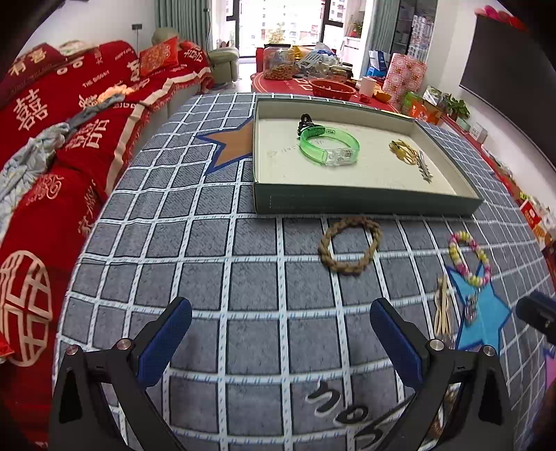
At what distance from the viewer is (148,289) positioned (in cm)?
13.9

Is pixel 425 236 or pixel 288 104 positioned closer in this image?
pixel 425 236

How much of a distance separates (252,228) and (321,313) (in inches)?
3.43

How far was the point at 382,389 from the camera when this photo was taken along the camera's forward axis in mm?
106

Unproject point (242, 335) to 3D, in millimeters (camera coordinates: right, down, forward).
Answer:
(-25, 63, 127)

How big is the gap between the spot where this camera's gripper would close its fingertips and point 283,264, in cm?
3.2

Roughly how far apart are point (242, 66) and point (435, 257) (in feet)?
14.444

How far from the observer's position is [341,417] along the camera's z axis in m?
0.096

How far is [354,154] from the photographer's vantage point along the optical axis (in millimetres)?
230

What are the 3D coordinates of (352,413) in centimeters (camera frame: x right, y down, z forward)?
(4.6, 11.2, 9.7)

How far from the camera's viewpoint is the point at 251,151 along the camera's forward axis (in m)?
0.246

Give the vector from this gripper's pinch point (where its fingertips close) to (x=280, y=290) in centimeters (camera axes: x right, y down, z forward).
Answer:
(0.1, 0.2, 1.6)

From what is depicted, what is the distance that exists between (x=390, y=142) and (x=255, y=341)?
0.335 meters

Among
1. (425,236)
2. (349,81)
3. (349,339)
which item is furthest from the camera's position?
(349,81)

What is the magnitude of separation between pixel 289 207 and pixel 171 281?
0.113 m

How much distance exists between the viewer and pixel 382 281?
0.503 feet

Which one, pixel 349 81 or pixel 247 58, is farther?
pixel 247 58

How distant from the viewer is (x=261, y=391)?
0.106m

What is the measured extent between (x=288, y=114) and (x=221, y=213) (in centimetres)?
21.6

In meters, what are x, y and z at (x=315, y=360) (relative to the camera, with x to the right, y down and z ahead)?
(0.022, 0.079, 0.119)

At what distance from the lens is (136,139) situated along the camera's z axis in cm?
75.5

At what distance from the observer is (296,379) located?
0.112 meters

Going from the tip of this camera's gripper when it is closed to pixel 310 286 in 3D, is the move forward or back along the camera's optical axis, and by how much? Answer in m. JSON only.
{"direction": "forward", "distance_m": 0.019}

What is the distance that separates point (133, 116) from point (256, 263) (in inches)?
40.77

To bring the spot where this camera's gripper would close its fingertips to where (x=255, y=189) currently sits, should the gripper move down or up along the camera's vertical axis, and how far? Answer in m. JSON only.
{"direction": "up", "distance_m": 0.072}

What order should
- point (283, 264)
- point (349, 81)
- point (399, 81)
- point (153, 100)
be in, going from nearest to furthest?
1. point (283, 264)
2. point (153, 100)
3. point (349, 81)
4. point (399, 81)
